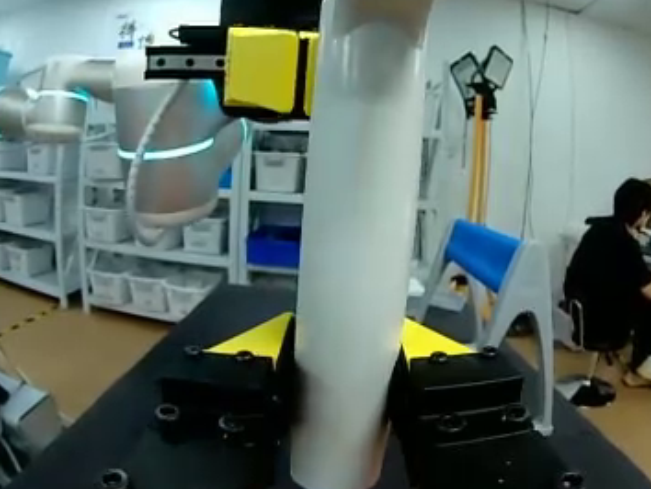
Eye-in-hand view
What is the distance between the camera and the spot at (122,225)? 239.1cm
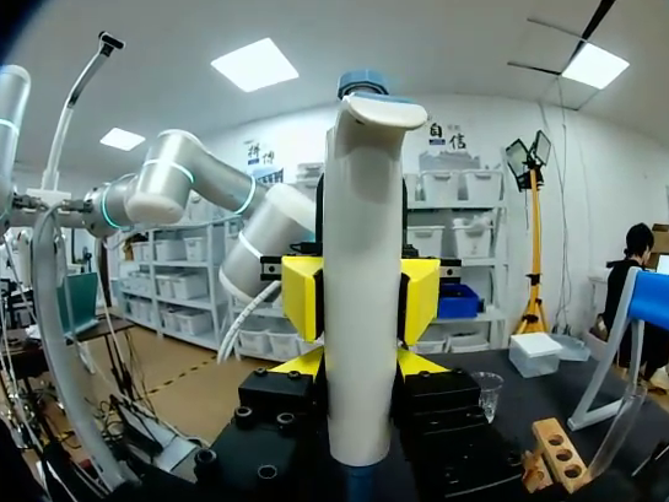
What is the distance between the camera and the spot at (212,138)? 299.8cm
